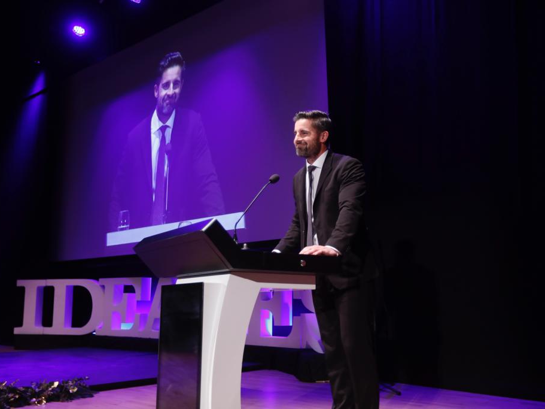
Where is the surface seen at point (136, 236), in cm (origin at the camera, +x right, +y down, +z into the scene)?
(-165, 39, 611)

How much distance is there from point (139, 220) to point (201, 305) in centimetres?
453

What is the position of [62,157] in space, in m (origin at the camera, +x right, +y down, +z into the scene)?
(-3.23, -0.72, 7.78)

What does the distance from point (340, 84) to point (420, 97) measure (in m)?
0.73

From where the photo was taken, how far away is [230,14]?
18.0 feet

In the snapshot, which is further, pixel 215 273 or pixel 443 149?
pixel 443 149

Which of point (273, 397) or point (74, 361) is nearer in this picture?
point (273, 397)

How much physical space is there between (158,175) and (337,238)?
422 cm

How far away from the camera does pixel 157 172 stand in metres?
5.95

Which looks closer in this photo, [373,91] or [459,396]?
[459,396]

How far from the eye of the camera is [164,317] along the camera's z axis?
6.52ft

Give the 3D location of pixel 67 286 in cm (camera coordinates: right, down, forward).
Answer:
(-279, 112, 690)

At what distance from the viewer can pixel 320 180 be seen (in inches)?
92.8

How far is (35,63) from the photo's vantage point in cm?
780

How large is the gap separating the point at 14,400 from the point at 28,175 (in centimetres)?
568

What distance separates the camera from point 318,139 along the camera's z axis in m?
2.35

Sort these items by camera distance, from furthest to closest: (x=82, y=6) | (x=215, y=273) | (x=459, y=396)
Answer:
1. (x=82, y=6)
2. (x=459, y=396)
3. (x=215, y=273)

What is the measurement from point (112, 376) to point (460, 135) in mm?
3294

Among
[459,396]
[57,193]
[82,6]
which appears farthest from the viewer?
[57,193]

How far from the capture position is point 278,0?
196 inches

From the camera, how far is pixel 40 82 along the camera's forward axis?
801 centimetres

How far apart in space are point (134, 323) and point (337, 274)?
4.72 metres

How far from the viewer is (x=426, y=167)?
3800 millimetres
